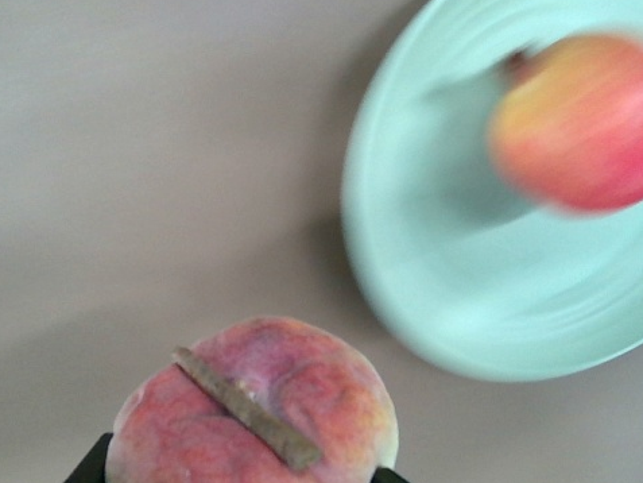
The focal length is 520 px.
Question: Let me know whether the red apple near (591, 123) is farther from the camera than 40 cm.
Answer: nope

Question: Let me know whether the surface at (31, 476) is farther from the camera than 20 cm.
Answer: yep

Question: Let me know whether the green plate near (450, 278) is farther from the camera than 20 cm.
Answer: yep

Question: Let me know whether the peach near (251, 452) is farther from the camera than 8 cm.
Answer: yep

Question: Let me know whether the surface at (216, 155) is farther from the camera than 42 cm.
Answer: nope

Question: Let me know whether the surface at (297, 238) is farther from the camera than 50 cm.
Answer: nope

